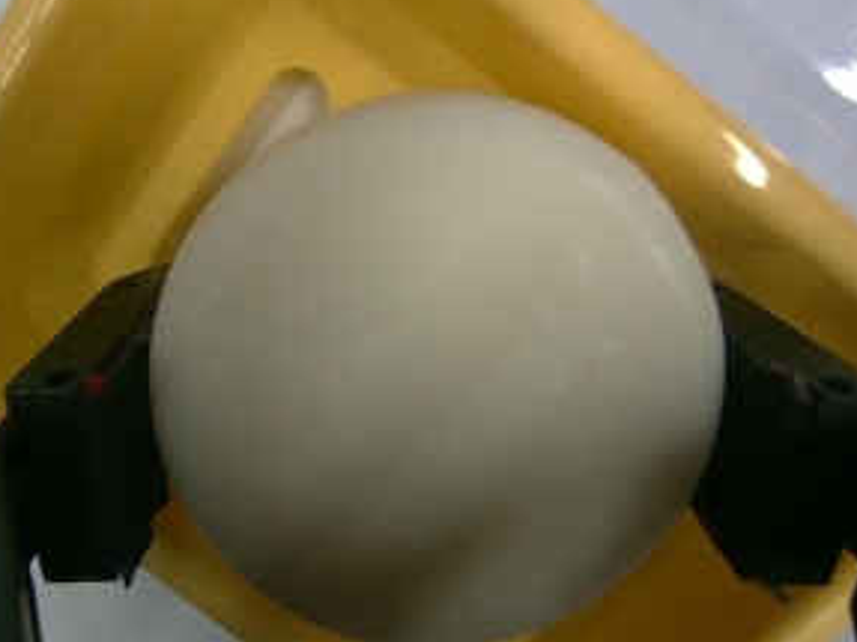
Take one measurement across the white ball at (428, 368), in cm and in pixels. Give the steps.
Actual size: about 6.6 cm
Endpoints: (153, 368), (721, 368)
Size in pixels = 721 - 153 = 568 px
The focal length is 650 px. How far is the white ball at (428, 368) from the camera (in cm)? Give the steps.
Depth = focal length * actual size / size in pixels = 650 * 6.6 / 568 = 7.6 cm
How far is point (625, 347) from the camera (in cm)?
7.0
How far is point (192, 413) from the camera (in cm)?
7.6
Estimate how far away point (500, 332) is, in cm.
6.8
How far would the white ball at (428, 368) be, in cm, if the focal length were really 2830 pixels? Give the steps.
Depth = focal length * actual size / size in pixels = 2830 * 6.6 / 568 = 32.9 cm
